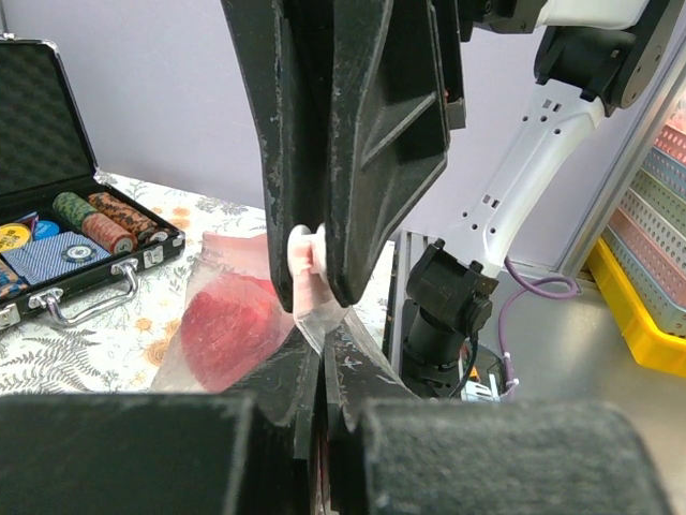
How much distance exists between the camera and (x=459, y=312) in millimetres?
475

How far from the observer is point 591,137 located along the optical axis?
0.71 meters

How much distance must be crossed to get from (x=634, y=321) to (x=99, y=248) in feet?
2.43

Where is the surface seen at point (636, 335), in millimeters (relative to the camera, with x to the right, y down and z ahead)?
(407, 108, 647)

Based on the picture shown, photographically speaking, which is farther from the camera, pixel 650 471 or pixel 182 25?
pixel 182 25

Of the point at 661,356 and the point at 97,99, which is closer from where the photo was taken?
the point at 661,356

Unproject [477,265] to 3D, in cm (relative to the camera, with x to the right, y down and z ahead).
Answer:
(13.4, 0.8, 46.5)

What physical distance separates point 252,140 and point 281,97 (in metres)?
0.71

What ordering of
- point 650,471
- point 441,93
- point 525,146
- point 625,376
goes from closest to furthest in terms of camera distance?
point 650,471
point 441,93
point 525,146
point 625,376

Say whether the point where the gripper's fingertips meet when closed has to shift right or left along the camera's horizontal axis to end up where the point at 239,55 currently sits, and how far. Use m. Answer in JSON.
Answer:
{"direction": "left", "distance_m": 0.022}

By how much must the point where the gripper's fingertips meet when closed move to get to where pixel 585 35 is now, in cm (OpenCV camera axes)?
(22.3, -21.7, 26.6)

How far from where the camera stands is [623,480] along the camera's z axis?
0.100 feet

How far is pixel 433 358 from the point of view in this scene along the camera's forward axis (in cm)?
53.7

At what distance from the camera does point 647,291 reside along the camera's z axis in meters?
0.67

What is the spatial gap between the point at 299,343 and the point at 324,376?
0.71 inches

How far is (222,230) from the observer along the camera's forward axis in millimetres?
733

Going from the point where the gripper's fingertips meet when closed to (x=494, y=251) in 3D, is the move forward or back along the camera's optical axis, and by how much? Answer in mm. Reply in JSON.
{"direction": "forward", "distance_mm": 317}

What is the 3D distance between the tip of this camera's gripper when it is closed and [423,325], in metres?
0.40

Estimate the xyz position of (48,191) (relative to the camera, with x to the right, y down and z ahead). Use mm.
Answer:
(-434, -97, 661)

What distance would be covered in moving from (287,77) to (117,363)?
0.45 metres

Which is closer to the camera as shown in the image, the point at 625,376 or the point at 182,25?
the point at 625,376

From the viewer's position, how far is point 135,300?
0.56 meters

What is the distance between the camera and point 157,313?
54.7cm

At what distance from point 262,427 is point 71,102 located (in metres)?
0.80

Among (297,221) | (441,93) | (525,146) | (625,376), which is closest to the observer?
(297,221)

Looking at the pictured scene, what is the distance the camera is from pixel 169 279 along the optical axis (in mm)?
606

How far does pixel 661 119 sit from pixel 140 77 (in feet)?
2.66
